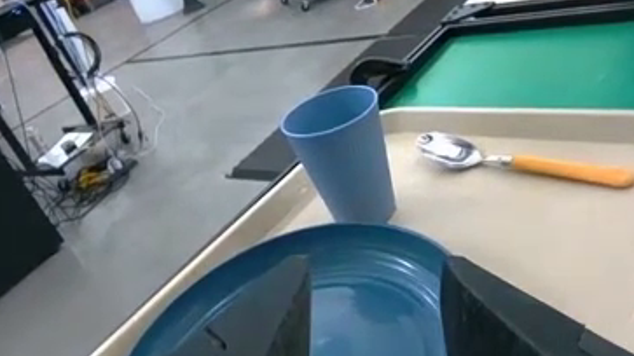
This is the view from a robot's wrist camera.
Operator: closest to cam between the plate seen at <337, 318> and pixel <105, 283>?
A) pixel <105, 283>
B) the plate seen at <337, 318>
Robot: B
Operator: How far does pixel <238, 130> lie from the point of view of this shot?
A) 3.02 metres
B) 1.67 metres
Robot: A
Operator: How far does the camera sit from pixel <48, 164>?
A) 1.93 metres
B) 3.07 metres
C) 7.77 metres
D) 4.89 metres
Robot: B
